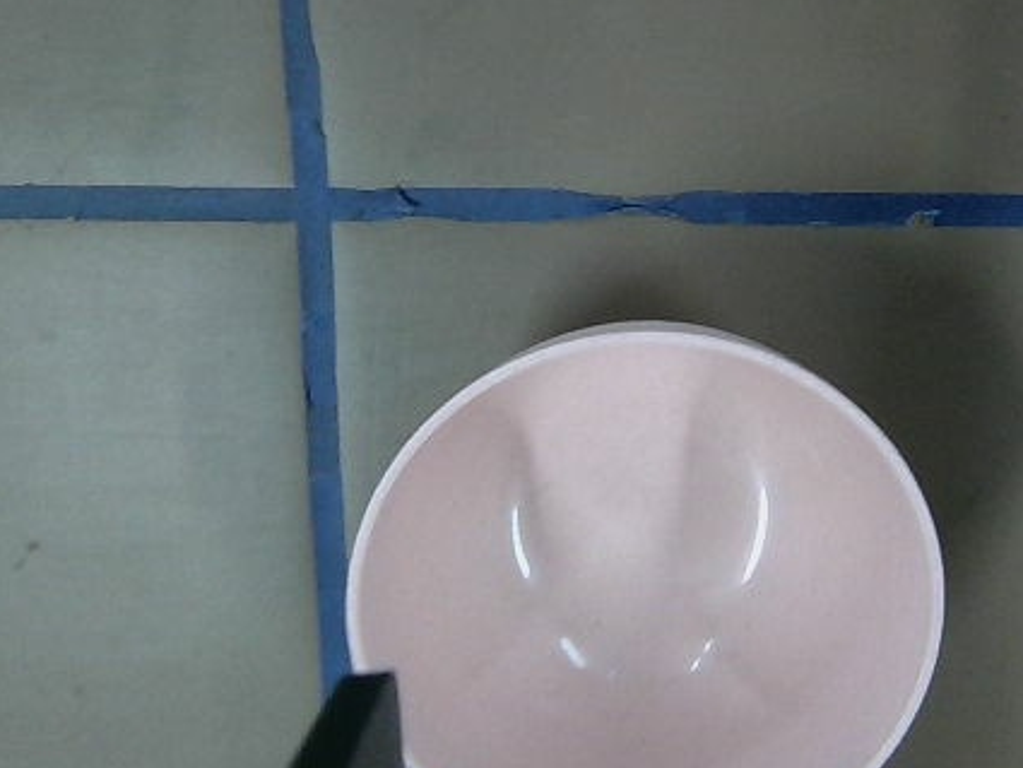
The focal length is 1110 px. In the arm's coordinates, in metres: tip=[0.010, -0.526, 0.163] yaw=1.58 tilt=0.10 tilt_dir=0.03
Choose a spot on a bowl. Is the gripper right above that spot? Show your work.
Bowl: pixel (648, 583)
Where the gripper would land: (691, 384)
Error right in the picture ≈ -0.014 m
Error up in the picture ≈ -0.066 m
Picture right, in the arm's axes = (cos(yaw), sin(yaw)) = (cos(1.58), sin(1.58)) = (-0.009, 1.000)
Picture up, in the arm's axes = (-sin(yaw), cos(yaw)) = (-1.000, -0.009)
Move = error right · picture right + error up · picture up = -0.014 · (-0.009, 1.000) + (-0.066) · (-1.000, -0.009) = (0.066, -0.013) m
Target = tip + move = (0.010, -0.526) + (0.066, -0.013) = (0.076, -0.539) m
Length of the move = √(0.066² + (-0.013)²) = 0.067 m
Lined up (within 0.02 m)? 0.067 ≥ 0.02, so no
